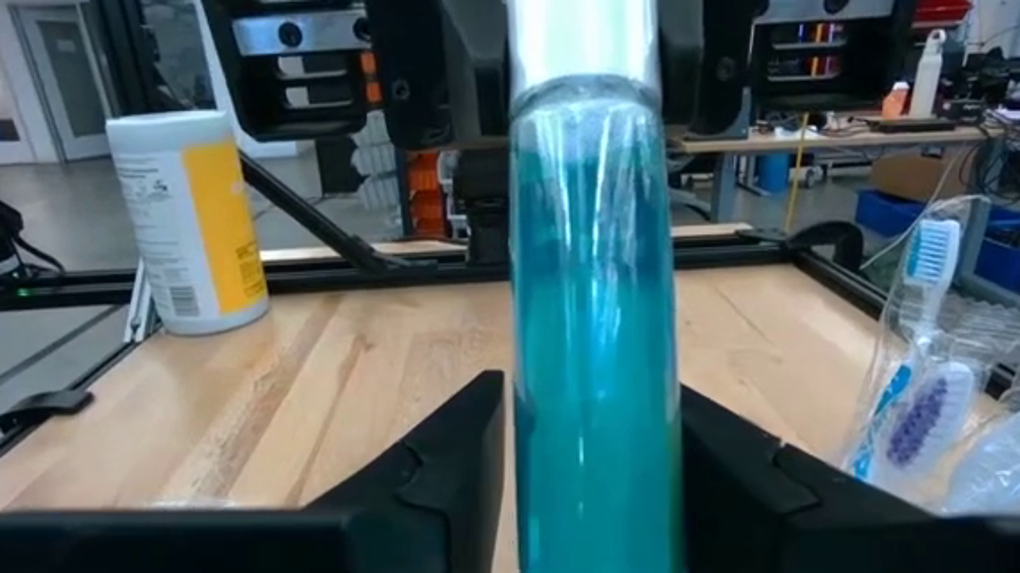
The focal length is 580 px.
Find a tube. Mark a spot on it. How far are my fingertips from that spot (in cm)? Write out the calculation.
Where the fingertips would meet: pixel (568, 391), depth ≈ 10.9 cm
Tube: pixel (595, 308), depth ≈ 7.7 cm
Ahead = object depth - fingertip depth = 7.7 - 10.9 = -3.2 cm
Right of the fingertips ≈ 0.0 cm
Down from the fingertips ≈ -1.6 cm
Distance = √(ahead² + right² + down²) = √((-3.2)² + 0.0² + (-1.6)²) = 3.6 cm
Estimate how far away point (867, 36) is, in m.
0.161
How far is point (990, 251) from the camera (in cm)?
261.5
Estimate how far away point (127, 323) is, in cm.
59.7
